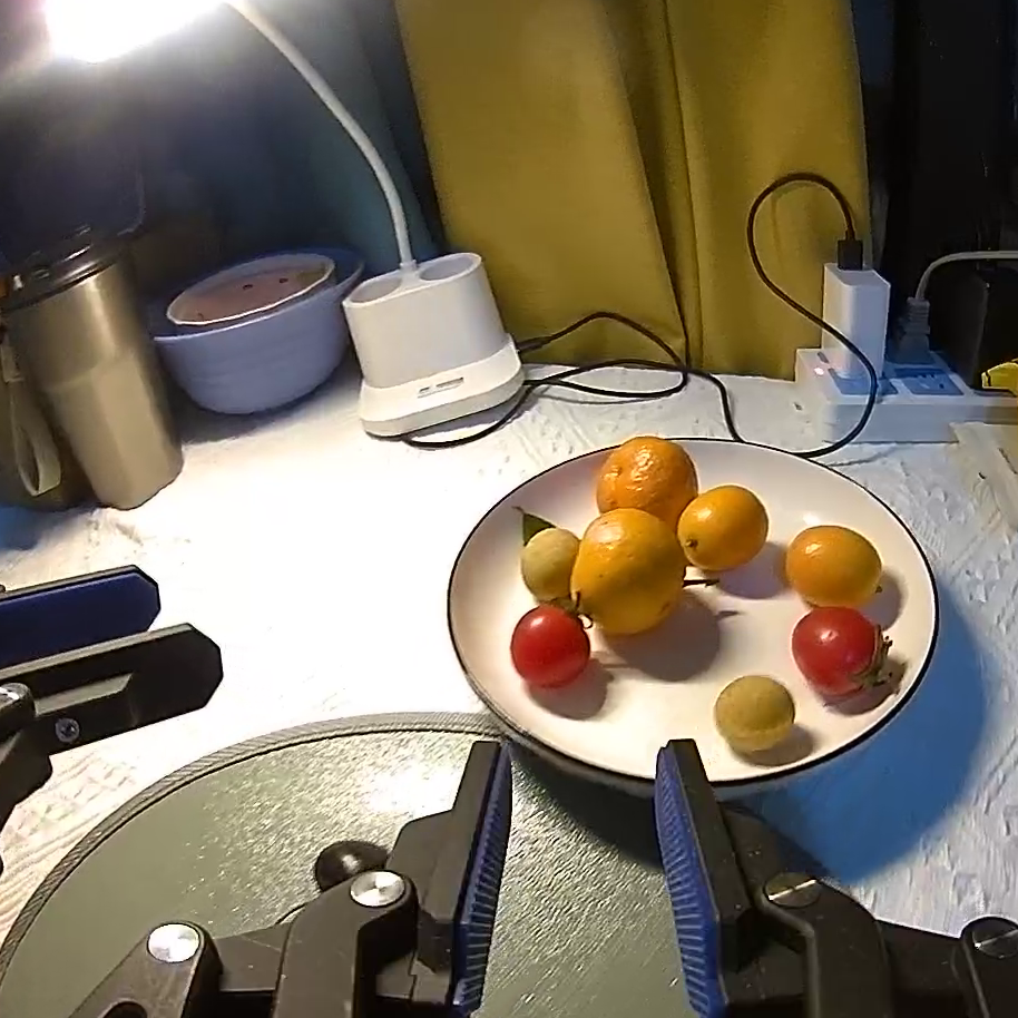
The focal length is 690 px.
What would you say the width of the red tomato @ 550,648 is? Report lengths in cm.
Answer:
It measures about 2.7 centimeters.
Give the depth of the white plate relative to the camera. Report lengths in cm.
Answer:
The camera is 23.5 centimeters from the white plate.
